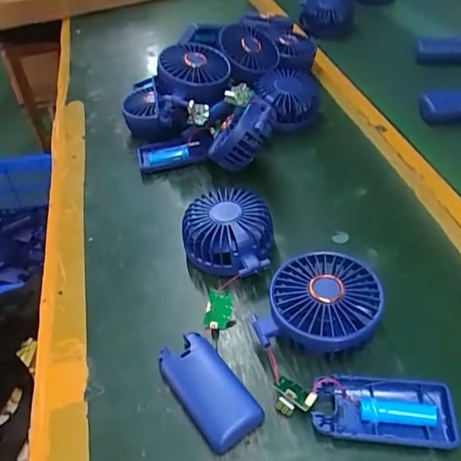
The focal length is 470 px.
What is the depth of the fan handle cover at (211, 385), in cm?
35.2
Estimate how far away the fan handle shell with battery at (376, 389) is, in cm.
33.0
